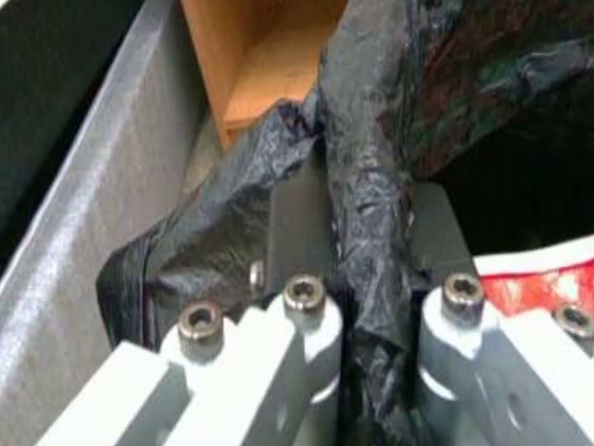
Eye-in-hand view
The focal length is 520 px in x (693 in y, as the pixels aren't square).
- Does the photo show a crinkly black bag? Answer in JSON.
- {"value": true}
